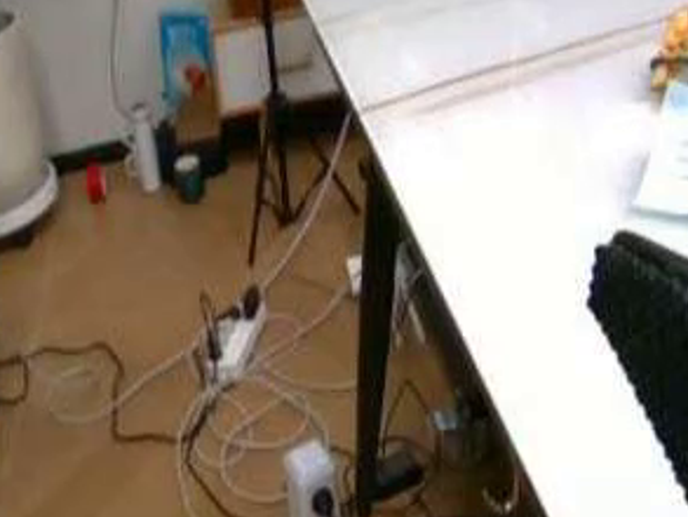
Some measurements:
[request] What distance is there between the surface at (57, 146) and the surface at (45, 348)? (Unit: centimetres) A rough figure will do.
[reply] ~88 centimetres
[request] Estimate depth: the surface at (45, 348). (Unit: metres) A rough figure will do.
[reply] ~1.87 metres
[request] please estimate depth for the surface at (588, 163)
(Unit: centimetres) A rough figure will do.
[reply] ~52 centimetres
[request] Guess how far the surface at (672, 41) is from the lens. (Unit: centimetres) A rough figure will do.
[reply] ~61 centimetres
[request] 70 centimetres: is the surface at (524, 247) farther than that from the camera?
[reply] No
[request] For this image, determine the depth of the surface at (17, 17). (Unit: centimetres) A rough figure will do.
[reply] ~220 centimetres
